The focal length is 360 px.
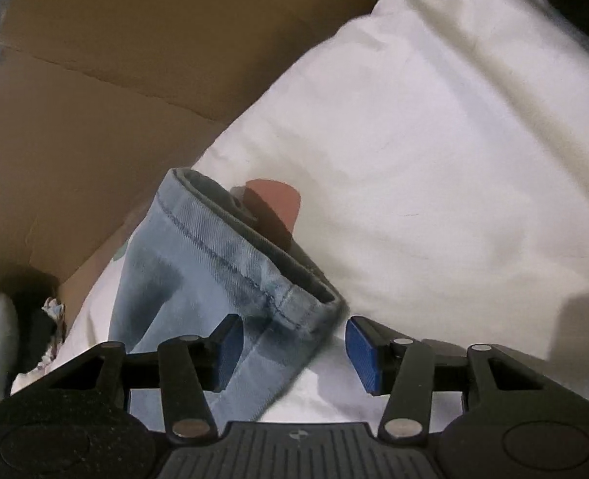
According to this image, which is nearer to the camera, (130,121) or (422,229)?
(422,229)

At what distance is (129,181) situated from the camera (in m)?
0.351

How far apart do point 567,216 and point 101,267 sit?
496mm

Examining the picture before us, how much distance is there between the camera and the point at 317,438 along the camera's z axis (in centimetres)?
5.6

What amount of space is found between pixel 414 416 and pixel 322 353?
107 millimetres

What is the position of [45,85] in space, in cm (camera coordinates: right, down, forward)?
(-19.6, -12.0, 21.7)

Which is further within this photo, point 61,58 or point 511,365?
point 61,58

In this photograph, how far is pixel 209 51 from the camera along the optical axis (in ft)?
0.735

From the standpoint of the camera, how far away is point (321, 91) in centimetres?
20.5

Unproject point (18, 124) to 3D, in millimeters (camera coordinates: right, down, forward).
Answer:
(-252, -104, 247)

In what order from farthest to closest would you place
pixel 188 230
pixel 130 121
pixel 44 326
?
1. pixel 44 326
2. pixel 130 121
3. pixel 188 230

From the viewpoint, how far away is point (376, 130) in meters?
0.175

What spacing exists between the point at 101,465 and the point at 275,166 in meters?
0.196

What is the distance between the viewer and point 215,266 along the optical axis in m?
0.175

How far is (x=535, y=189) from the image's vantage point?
0.381 feet

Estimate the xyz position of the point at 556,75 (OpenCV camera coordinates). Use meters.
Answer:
(0.108, -0.069, 0.110)

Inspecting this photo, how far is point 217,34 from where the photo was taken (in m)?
0.211

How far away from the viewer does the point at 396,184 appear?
0.533 feet

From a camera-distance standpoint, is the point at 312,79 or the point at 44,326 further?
the point at 44,326

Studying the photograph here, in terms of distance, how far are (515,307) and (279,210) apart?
0.138m

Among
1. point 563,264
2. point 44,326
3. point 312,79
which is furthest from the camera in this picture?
point 44,326

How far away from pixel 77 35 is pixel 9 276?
56.2 cm

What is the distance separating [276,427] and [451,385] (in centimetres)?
5.3
